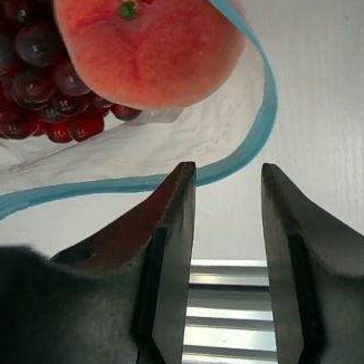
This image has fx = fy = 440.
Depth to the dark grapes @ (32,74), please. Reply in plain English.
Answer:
The dark grapes @ (32,74) appears at a camera distance of 8.0 inches.
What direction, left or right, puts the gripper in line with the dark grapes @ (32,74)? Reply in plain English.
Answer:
The lateral correction needed for the dark grapes @ (32,74) is to the left.
